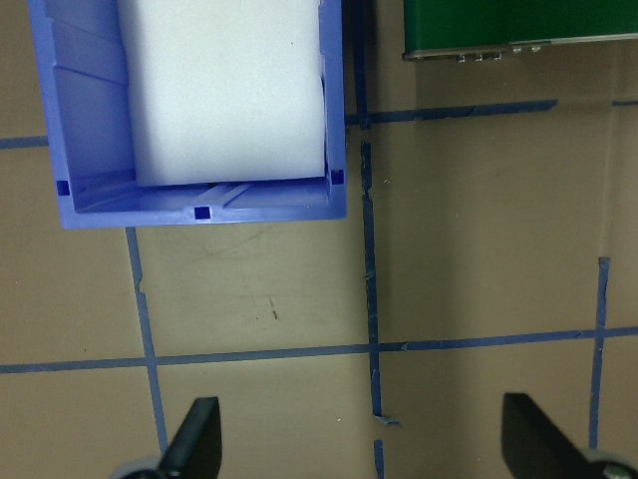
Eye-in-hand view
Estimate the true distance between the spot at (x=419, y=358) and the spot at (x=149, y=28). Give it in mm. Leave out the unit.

407

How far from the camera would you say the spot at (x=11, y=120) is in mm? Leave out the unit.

436

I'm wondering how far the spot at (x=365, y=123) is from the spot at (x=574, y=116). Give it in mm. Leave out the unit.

192

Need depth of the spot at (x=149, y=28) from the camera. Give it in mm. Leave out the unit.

399

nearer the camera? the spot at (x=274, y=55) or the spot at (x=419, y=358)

spot at (x=274, y=55)

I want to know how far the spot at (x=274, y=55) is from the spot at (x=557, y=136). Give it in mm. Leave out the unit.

269

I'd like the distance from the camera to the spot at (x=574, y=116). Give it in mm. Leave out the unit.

423

